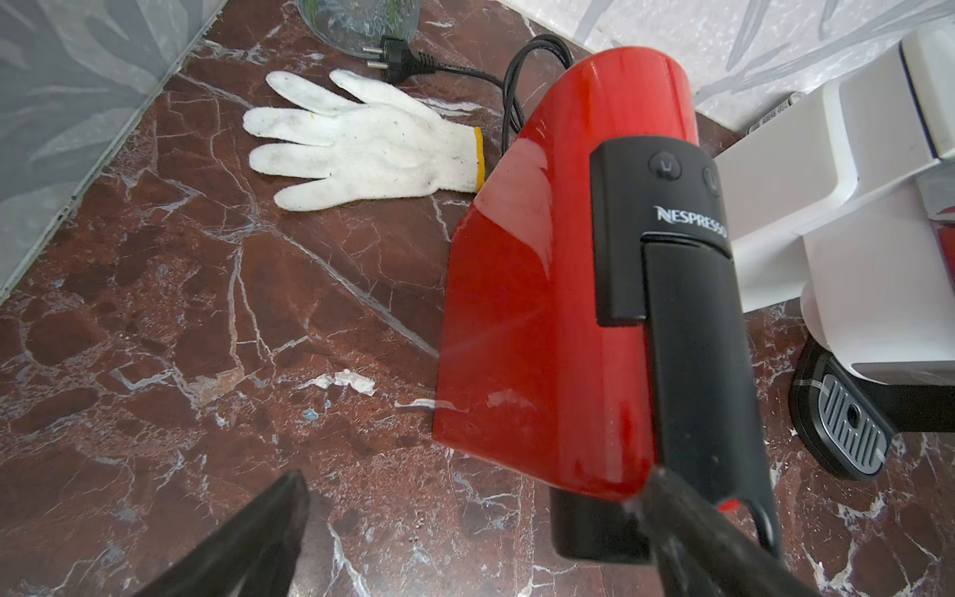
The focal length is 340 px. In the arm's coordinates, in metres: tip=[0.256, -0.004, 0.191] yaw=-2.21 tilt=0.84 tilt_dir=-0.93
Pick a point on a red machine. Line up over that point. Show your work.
Red machine: at (517, 309)
Where the gripper would land: (403, 444)
Gap right in the picture ~ 0.039 m
Gap up in the picture ~ 0.068 m
Picture right, in the arm's axes = (cos(yaw), sin(yaw)) = (cos(-2.21), sin(-2.21)) = (-0.597, -0.803)
Picture up, in the arm's axes = (-sin(yaw), cos(yaw)) = (0.803, -0.597)
Move = gap right * picture right + gap up * picture up = 0.039 * (-0.597, -0.803) + 0.068 * (0.803, -0.597) = (0.031, -0.072) m
New position = tip + move = (0.256, -0.004) + (0.031, -0.072) = (0.287, -0.076) m
Distance to move = sqrt(0.031**2 + (-0.072)**2) = 0.078 m
Already lined up (within 0.02 m)? 0.078 >= 0.02, so no
